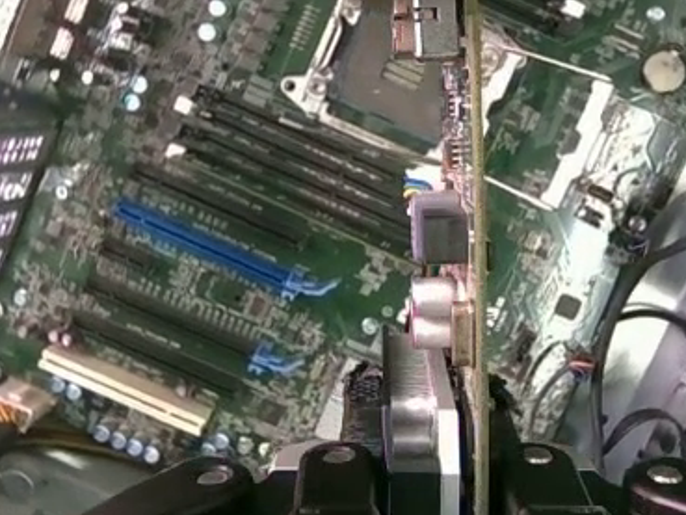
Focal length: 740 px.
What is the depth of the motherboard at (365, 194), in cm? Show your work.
True span ≈ 28.9 cm
Edge pixels: (50, 48), (598, 303)
Apparent span = √((598 - 50)² + (303 - 48)²) = 604 px
Depth = focal length · true span / apparent span = 740 · 28.9 / 604 = 35.4 cm
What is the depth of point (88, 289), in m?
0.355
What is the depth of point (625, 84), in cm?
35.0
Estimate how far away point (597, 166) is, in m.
0.352
